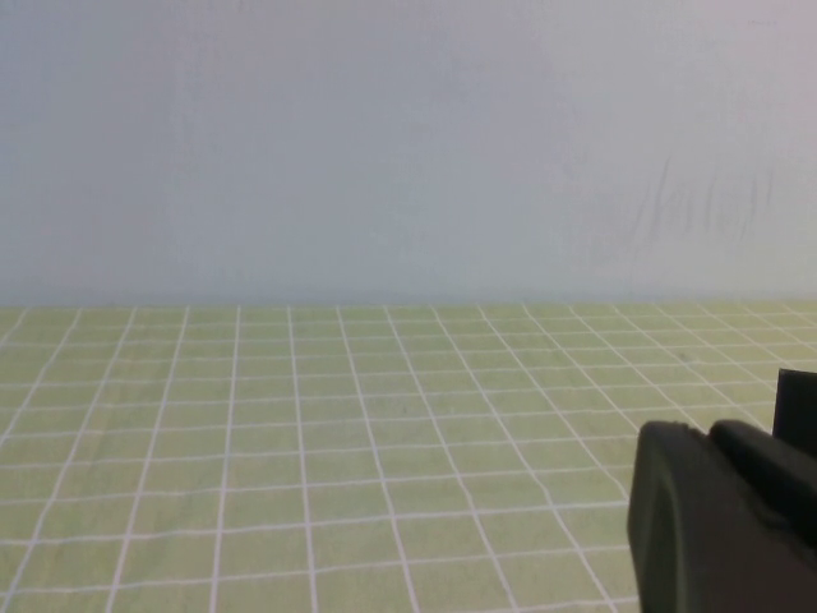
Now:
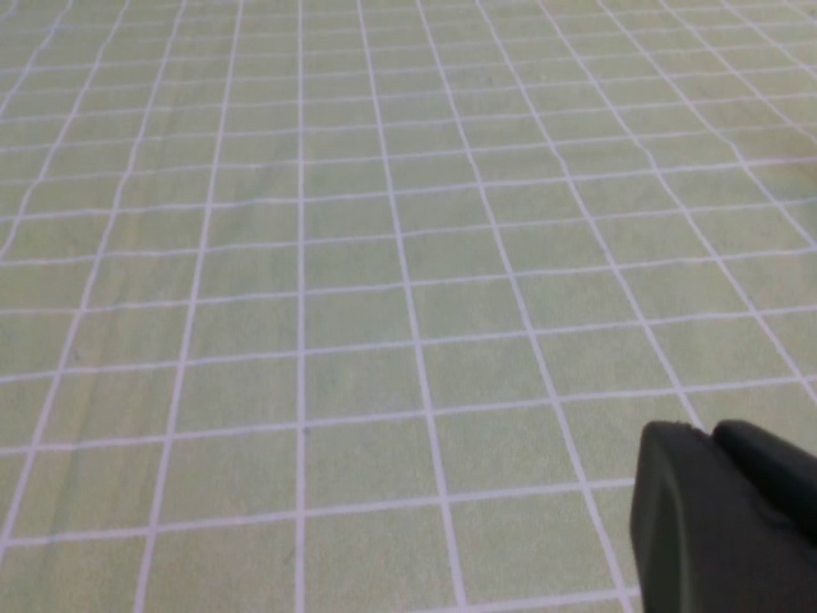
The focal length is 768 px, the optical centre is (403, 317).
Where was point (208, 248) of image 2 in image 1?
[121, 585]
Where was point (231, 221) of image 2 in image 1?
[148, 554]
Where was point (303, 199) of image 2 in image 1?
[221, 530]
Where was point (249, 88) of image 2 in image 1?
[181, 412]
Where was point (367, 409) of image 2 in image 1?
out of view
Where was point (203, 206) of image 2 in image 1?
[122, 537]
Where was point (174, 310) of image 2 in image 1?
out of view
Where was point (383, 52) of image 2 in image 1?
[309, 379]
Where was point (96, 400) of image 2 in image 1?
out of view
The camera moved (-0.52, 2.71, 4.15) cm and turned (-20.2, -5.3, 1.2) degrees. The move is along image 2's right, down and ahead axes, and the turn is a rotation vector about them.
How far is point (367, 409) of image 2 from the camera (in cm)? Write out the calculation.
Match in image 1: out of view, so can't triangulate
Depth by eye ≈ 30.6 cm
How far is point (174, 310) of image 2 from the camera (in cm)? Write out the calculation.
Match in image 1: out of view, so can't triangulate
Depth by eye ≈ 35.8 cm
